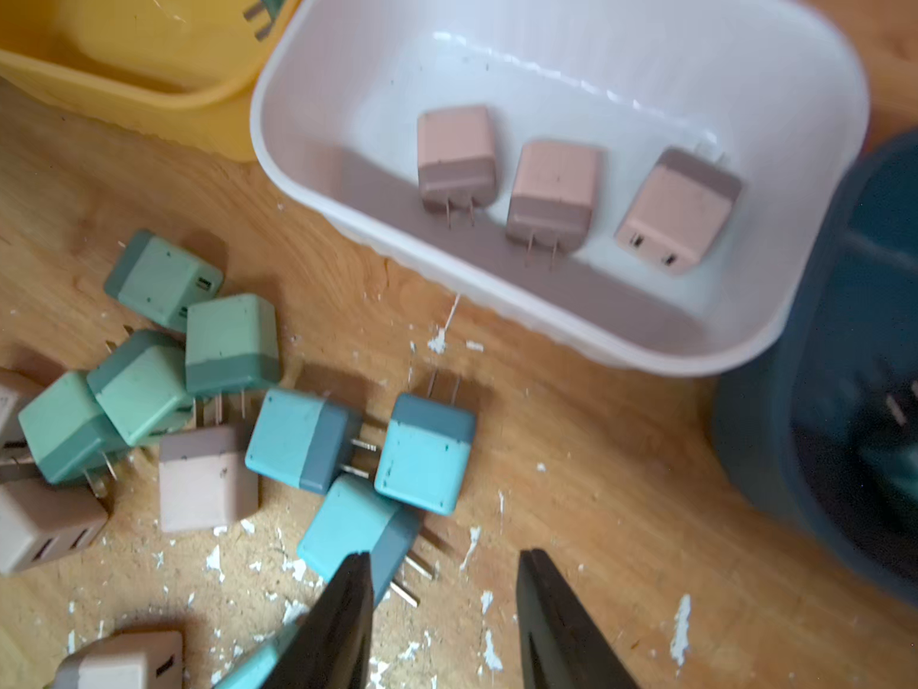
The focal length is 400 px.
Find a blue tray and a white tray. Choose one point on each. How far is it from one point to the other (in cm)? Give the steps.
Blue tray: at (760, 419), depth ≈ 14.3 cm
White tray: at (779, 80), depth ≈ 18.2 cm
Offset across the image ≈ 14.4 cm
Depth offset = 18.2 - 14.3 = 3.9 cm
Total distance = √(offset across the image² + depth offset²) = √(14.4² + 3.9²) = 14.9 cm
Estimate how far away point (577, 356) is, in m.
0.214
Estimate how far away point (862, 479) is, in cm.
18.6
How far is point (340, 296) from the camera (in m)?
0.235
